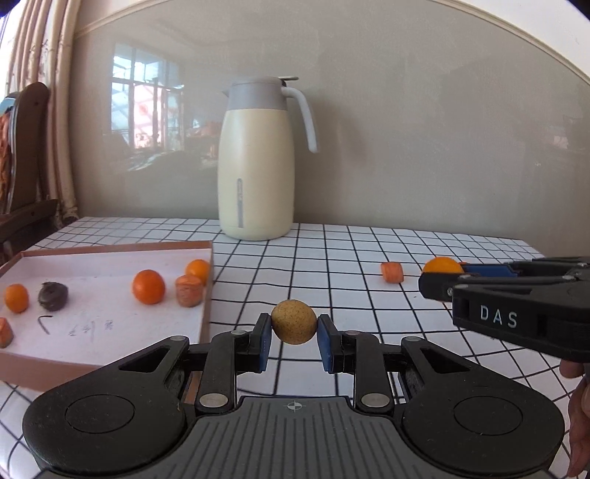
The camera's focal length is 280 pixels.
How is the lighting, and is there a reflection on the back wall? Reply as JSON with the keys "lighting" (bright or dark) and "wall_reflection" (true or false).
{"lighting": "bright", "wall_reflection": true}
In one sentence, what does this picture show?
A black gripper reaches over a white table with a dark grid pattern, where a small round tan object sits between its jaws, near a shallow tray of small roundish items and a tall cream jug.
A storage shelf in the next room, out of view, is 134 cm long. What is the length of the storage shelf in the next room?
134 cm
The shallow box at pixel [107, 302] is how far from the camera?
27.0 cm
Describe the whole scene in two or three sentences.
A white table with a dark grid pattern holds a shallow brown-rimmed tray of small roundish items on the left and a tall cream jug with a grey top at the back. A black gripper fills the bottom of the view, and another dark mechanical arm comes in from the right near some orange objects. Behind the table are a glossy beige wall, a curtain and part of a dark chair.
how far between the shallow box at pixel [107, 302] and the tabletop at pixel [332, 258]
31.8 cm
